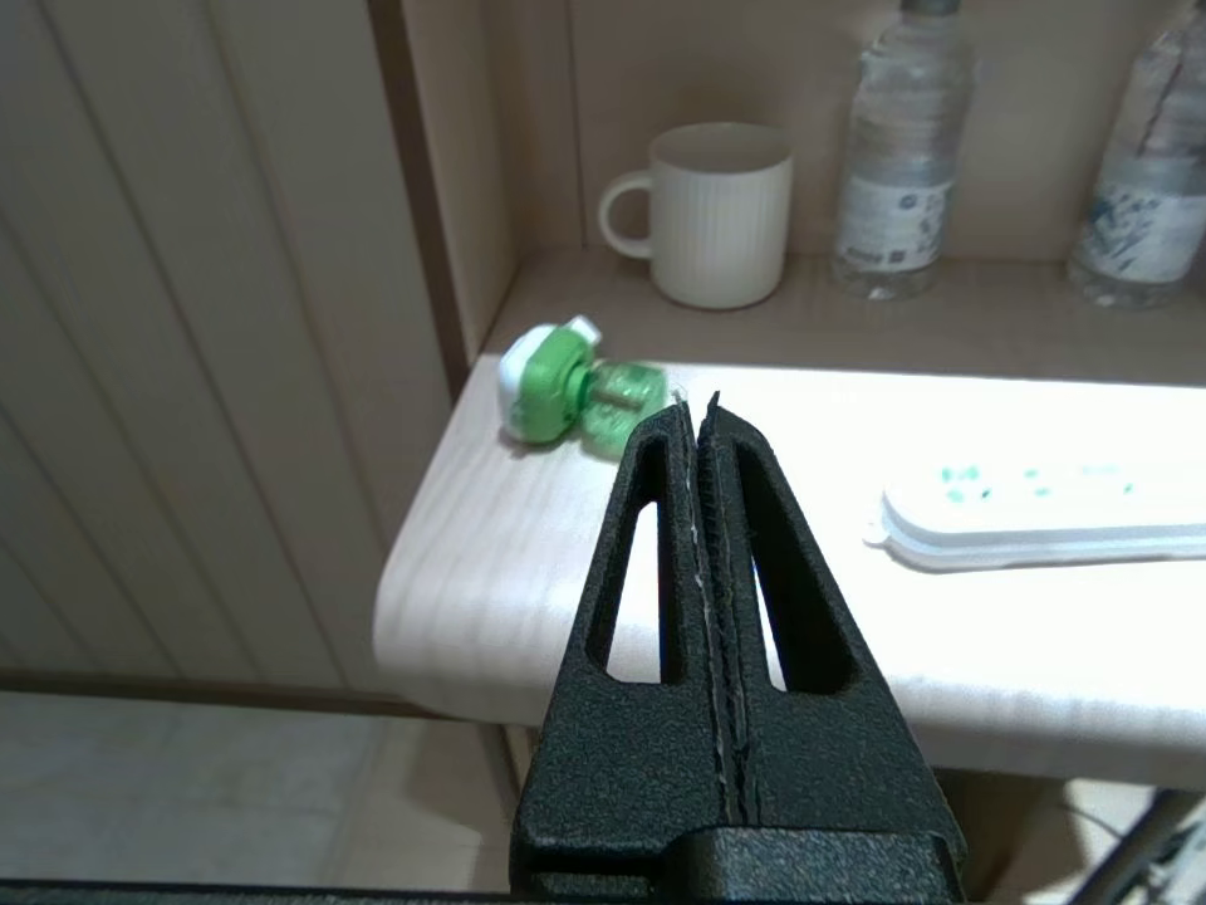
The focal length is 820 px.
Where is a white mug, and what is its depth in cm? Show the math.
Position in the image: (717, 177)
Edge pixels: (598, 205), (788, 221)
Apparent span = sqrt((788 - 598)^2 + (221 - 205)^2) = 191 px
Physical span ≈ 12.2 cm
Depth = focal length * physical span / apparent span = 820 * 12.2 / 191 = 52.4 cm
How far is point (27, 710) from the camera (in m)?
1.29
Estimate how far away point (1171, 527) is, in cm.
36.0
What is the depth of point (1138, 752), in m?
0.34
